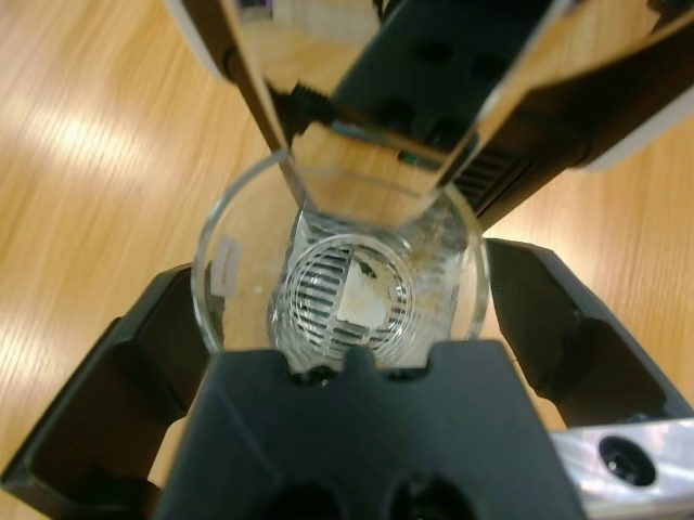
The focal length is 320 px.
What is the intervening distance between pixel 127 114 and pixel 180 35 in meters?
0.067

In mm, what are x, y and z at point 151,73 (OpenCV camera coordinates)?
(-134, -138, 211)

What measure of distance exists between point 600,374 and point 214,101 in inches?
9.50

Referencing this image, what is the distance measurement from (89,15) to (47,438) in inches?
12.09

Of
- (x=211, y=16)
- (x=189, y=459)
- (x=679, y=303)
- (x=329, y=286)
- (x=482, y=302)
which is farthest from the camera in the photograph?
(x=679, y=303)

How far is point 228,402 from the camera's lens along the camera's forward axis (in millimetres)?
49

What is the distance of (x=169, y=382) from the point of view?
0.252 ft

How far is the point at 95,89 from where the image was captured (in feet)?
0.687

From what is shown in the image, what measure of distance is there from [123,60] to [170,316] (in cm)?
23.3

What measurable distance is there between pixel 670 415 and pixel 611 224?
18.1 cm

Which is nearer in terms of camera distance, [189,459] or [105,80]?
[189,459]

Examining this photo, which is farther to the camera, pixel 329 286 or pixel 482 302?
pixel 329 286

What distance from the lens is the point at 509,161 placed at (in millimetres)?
80

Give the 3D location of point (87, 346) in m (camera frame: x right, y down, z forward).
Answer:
(-0.152, 0.037, 0.182)

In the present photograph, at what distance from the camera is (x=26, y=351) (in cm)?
18.1

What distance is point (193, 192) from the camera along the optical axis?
19.7 centimetres

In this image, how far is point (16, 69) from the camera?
0.699ft

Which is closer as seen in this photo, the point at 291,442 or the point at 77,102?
the point at 291,442

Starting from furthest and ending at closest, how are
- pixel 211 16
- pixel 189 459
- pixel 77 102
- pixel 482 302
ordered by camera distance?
pixel 77 102 → pixel 482 302 → pixel 211 16 → pixel 189 459

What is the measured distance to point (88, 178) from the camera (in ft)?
0.652

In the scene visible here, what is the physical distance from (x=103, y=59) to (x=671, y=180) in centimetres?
38.1

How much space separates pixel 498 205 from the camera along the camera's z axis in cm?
10.2

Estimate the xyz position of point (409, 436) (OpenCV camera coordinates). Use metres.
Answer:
(0.007, 0.021, 0.043)
